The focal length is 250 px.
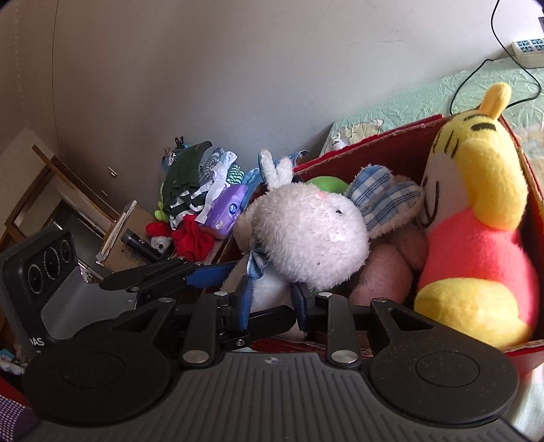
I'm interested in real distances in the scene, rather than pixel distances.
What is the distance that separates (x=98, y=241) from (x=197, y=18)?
3.880 m

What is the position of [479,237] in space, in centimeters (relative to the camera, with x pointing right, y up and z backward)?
(10.5, -0.9, -9.6)

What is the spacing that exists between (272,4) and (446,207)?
2.011 feet

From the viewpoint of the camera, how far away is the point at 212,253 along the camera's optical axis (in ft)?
2.113

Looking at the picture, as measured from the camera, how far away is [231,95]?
0.729 metres

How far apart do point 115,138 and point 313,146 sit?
1.117m

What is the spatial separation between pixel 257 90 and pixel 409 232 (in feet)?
2.195

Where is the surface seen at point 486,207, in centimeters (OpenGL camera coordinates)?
(10.6, 0.6, -9.2)

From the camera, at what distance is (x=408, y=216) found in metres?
0.155

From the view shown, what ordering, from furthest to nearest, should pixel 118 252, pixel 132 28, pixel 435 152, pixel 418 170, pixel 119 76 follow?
pixel 118 252 > pixel 119 76 > pixel 132 28 > pixel 418 170 > pixel 435 152

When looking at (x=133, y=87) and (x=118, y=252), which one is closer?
(x=133, y=87)

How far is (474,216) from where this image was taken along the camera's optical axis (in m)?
0.103

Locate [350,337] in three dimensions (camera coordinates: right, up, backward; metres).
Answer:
(0.022, -0.034, -0.065)

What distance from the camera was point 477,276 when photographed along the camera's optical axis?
0.089 meters

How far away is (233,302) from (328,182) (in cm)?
16.7

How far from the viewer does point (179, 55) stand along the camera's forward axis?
2.128 ft

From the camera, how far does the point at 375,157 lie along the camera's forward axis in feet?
0.764

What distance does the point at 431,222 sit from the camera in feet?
0.467

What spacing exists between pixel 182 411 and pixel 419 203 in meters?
0.175

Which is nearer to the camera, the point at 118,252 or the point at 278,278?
the point at 278,278

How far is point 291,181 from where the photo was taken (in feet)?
0.986

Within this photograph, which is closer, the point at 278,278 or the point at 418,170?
the point at 278,278

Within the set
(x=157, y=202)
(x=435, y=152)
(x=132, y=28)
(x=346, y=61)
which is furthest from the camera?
(x=157, y=202)
